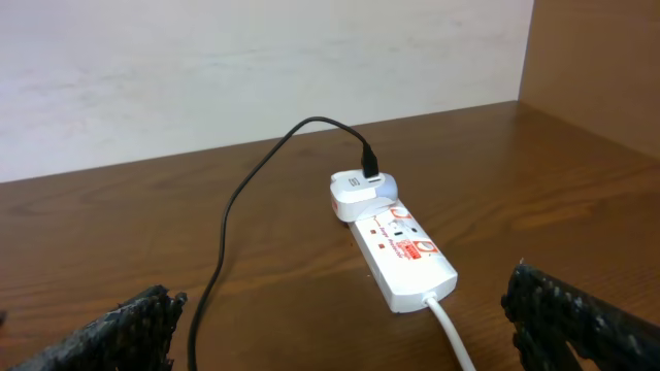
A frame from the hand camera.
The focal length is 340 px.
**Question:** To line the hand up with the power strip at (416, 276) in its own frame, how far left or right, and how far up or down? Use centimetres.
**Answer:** Move the gripper 7.5 cm to the right and 12.0 cm down.

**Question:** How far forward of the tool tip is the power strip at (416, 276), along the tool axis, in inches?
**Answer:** 6.2 in in the pointing direction.

